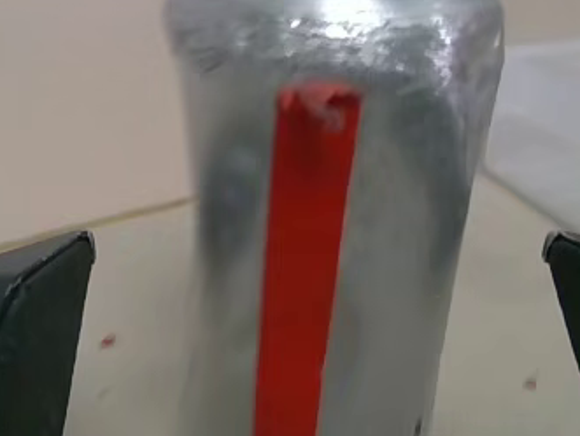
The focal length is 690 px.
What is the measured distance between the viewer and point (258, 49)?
89 millimetres

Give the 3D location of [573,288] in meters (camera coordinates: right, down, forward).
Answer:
(0.039, 0.010, 0.096)

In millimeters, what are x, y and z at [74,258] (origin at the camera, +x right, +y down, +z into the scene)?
(-30, 6, 94)

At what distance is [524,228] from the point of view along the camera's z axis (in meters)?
0.23

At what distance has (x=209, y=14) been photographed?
0.09 m

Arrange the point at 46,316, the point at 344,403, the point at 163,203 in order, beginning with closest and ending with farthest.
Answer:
the point at 46,316 → the point at 344,403 → the point at 163,203

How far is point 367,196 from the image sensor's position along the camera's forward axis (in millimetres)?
96

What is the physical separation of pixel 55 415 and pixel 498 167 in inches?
8.26

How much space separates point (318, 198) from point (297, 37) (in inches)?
0.82

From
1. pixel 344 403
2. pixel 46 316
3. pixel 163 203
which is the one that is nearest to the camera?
pixel 46 316

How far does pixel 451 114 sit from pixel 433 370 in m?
0.06

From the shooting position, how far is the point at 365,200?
9.6 centimetres

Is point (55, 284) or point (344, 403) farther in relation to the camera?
point (344, 403)

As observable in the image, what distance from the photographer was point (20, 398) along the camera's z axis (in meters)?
0.07

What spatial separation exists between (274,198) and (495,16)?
0.126ft

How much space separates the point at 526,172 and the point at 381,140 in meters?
0.17

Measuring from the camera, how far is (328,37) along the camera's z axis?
88mm

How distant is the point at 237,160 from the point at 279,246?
0.045 feet

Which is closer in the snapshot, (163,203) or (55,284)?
(55,284)

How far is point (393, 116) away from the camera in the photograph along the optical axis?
0.09m

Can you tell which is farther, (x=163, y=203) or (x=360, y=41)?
(x=163, y=203)

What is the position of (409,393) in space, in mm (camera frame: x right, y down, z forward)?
(21, 31, 123)

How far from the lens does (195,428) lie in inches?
5.42
